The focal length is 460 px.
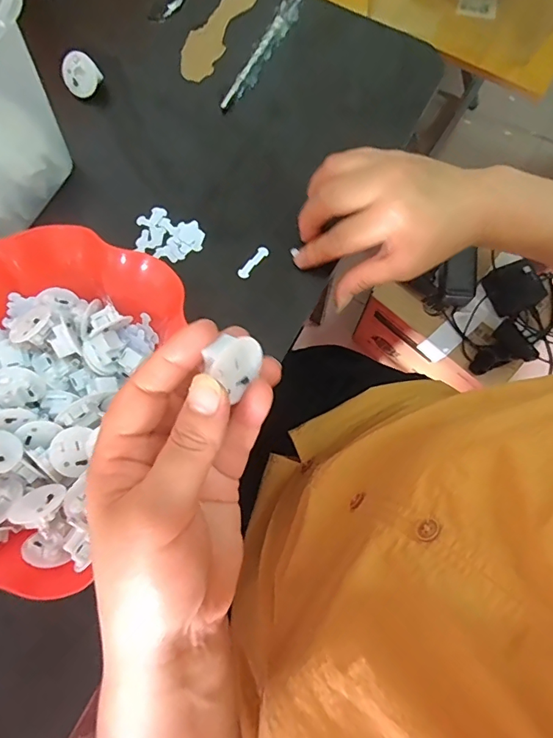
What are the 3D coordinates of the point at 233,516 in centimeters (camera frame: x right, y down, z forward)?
(-2.2, 7.5, 23.7)

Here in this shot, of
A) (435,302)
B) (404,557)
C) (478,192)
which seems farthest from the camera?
(435,302)

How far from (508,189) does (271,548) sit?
323 mm

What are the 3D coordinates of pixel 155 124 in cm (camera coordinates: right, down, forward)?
(-10.6, -21.3, 40.5)

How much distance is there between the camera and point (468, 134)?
50.83 inches

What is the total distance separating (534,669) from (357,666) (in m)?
0.071

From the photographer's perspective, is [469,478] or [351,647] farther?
[469,478]

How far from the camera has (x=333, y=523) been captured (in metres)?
0.317

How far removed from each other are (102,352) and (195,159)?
18.8cm

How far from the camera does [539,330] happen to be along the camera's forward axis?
0.791 metres

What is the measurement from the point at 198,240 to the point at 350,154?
5.34 inches

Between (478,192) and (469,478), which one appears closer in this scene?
(469,478)

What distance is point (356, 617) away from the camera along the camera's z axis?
221 mm

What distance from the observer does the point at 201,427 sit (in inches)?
7.55

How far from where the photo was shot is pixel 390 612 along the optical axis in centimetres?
21.6

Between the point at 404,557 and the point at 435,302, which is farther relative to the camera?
the point at 435,302

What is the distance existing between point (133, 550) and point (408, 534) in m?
0.140

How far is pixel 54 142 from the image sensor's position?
37.1 cm

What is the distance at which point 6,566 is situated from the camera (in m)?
0.274

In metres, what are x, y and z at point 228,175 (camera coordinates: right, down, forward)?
(-0.041, -0.165, 0.397)

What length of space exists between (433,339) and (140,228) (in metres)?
0.589

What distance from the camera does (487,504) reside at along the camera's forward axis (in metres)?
0.229

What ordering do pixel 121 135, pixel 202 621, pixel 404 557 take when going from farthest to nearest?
pixel 121 135 > pixel 404 557 > pixel 202 621
